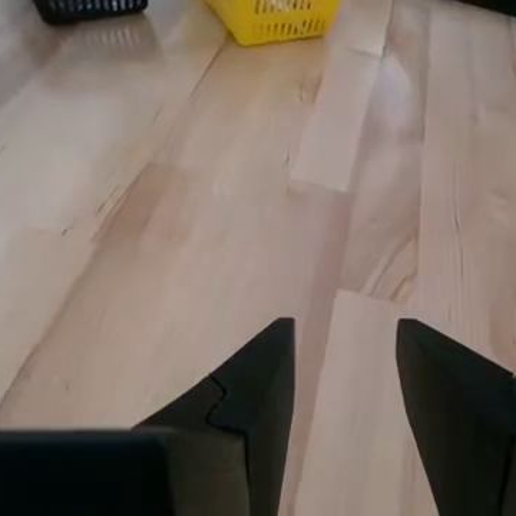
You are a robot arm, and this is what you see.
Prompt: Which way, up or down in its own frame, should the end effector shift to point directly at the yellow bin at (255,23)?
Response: Up.

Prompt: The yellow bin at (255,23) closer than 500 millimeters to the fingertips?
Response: Yes.

